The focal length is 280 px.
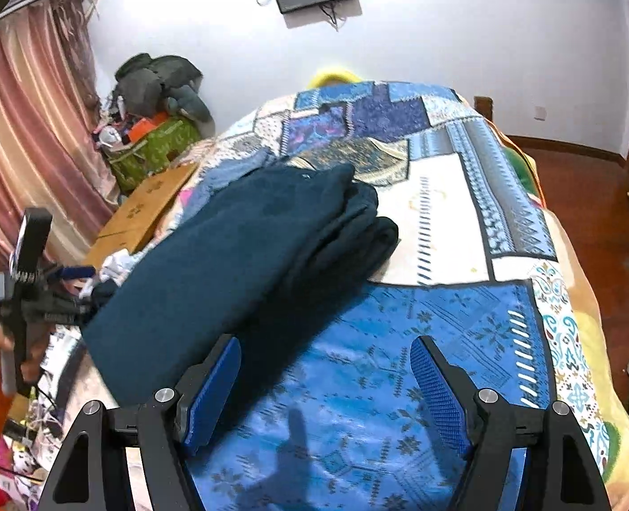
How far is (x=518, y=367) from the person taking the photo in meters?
0.143

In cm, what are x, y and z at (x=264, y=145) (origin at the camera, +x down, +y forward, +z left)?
(-32.7, 76.4, 14.7)

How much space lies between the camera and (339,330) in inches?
8.56

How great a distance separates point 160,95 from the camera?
1.268 m

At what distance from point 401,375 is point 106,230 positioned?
1.048 metres

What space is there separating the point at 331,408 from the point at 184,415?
4.73 inches

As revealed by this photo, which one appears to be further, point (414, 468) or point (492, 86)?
point (492, 86)

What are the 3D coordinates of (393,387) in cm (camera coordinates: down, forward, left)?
(8.8, 16.5, -5.3)

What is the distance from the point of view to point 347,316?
9.04 inches

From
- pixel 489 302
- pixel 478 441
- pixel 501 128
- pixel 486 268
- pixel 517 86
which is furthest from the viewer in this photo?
pixel 501 128

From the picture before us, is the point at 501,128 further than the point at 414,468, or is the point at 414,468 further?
the point at 501,128

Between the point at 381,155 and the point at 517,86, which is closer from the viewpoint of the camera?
the point at 381,155

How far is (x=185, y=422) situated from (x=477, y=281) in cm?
24.8

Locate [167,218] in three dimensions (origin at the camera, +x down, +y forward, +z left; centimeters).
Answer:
(-9.8, 63.6, 37.7)

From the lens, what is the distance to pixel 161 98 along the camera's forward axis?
4.267 ft

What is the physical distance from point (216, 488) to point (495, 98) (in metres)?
1.879

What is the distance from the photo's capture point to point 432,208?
1.053ft

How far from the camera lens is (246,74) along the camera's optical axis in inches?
55.42

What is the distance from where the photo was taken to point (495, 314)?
0.614 feet

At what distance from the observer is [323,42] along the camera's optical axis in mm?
1196

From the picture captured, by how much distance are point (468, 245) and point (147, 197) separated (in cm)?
100.2

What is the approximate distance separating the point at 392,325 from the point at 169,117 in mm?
1859

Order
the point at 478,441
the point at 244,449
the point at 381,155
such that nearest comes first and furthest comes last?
the point at 478,441 < the point at 244,449 < the point at 381,155
